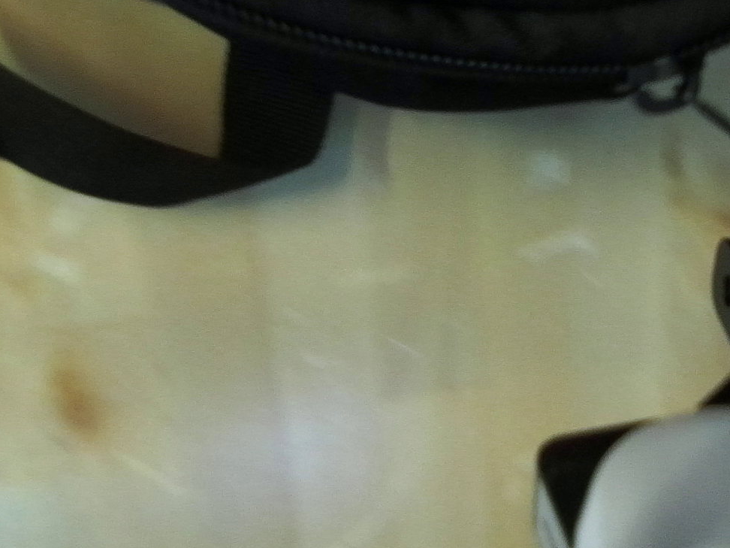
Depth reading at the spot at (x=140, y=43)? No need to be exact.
194 millimeters.

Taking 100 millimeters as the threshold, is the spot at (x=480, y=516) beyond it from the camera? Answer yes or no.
Yes.

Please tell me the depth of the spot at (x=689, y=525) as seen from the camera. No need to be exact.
67 millimeters.

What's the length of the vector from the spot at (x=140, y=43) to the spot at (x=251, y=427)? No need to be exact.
105 millimeters.

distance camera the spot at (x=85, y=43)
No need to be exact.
194 millimeters.

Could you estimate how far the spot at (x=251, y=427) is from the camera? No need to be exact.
229 millimeters.

